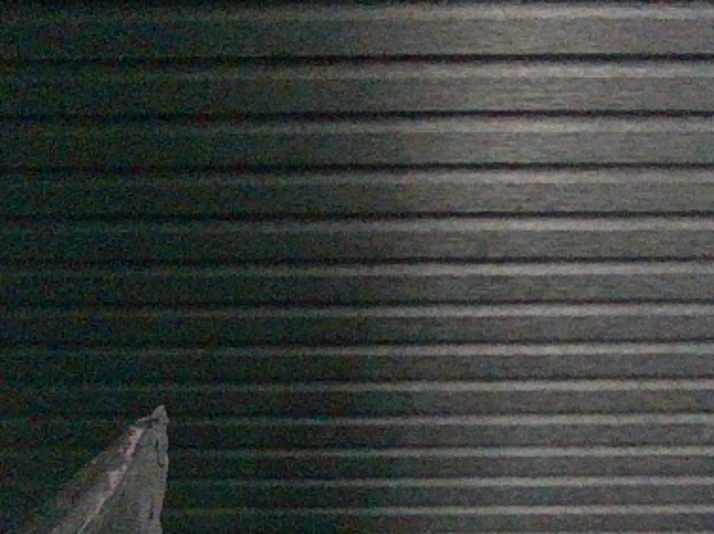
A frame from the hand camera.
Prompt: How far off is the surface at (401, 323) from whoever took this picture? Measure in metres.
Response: Close to 0.345 m.

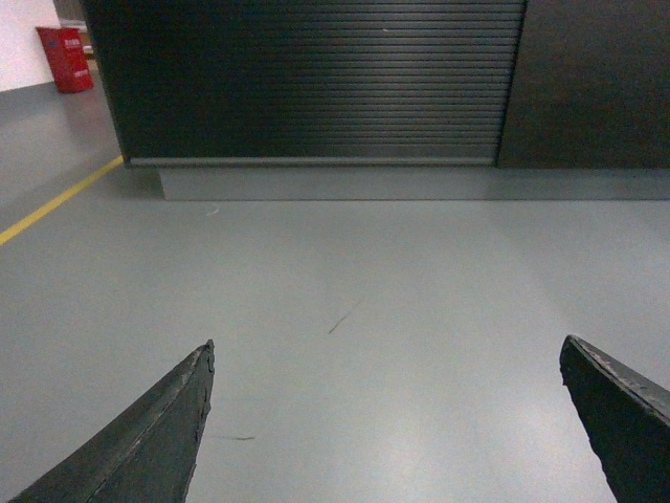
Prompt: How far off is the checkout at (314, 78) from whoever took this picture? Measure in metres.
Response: Close to 1.391 m.

